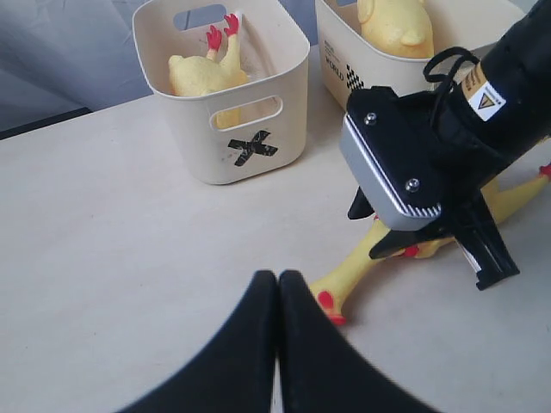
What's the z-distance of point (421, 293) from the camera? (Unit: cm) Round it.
41 cm

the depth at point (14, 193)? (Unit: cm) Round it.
55 cm

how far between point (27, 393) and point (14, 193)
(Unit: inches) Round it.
11 in

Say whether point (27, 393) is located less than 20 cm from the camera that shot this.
no

